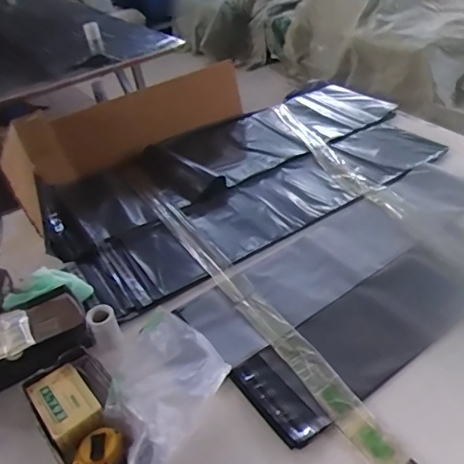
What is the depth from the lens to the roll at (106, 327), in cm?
76.7
